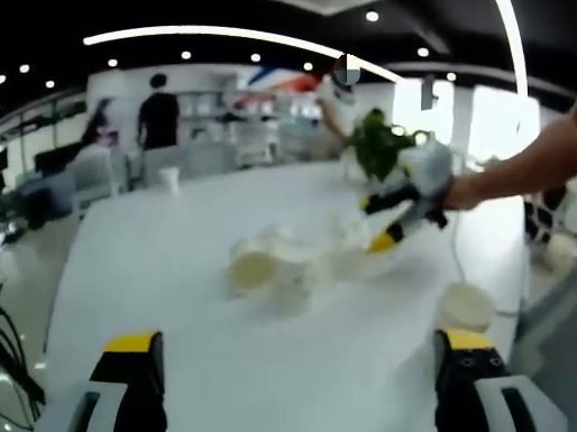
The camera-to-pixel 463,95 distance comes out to 377 centimetres.
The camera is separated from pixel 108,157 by 163 centimetres.
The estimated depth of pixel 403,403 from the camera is 17 centimetres.
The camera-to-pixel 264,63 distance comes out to 480 centimetres.
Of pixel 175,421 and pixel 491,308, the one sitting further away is pixel 491,308.
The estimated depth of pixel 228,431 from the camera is 15 centimetres.
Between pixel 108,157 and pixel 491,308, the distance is 241 centimetres.
